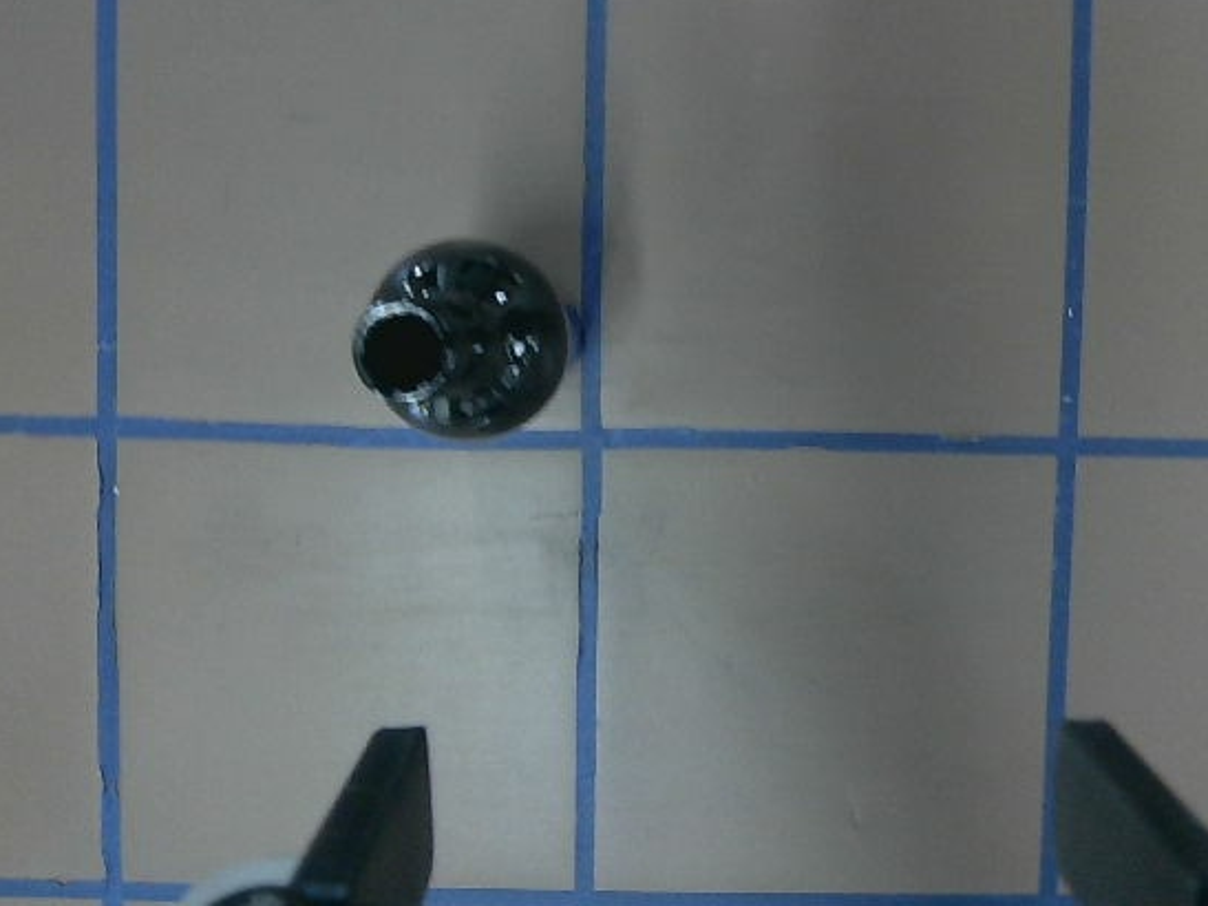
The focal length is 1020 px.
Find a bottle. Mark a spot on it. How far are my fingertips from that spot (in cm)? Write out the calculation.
Where the fingertips would meet: pixel (734, 746), depth ≈ 16.0 cm
Bottle: pixel (464, 325), depth ≈ 33.9 cm
Forward = object depth - fingertip depth = 33.9 - 16.0 = 17.9 cm
Right of the fingertips ≈ -7.6 cm
Down from the fingertips ≈ -7.4 cm
Total distance = sqrt(forward^2 + right^2 + down^2) = sqrt(17.9^2 + (-7.6)^2 + (-7.4)^2) = 20.8 cm
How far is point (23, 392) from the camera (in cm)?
50.7
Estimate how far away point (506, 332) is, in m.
0.347
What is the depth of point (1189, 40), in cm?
50.6
